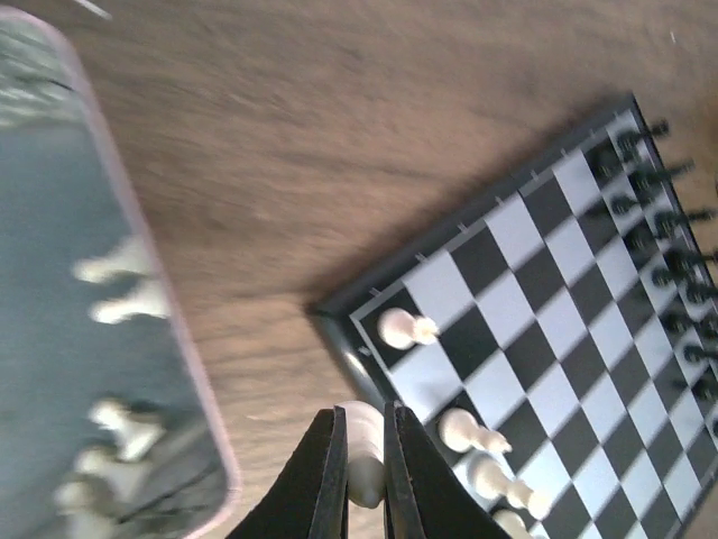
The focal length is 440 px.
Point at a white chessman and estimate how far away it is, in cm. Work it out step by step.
Location: (402, 330)
Opposite edges: (401, 349), (412, 314)
Size in pixels = √((412 − 401)² + (349 − 314)²) = 37 px
Actual size ≈ 1.7 cm
Depth = focal length × actual size ÷ size in pixels = 440 × 1.7 ÷ 37 = 20.2 cm
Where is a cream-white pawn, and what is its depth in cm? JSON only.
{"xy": [136, 431], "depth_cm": 16.4}
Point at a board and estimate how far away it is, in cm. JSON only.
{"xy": [557, 348], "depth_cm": 25.9}
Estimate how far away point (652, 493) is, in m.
0.288
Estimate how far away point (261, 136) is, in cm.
20.9
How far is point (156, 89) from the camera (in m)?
0.190
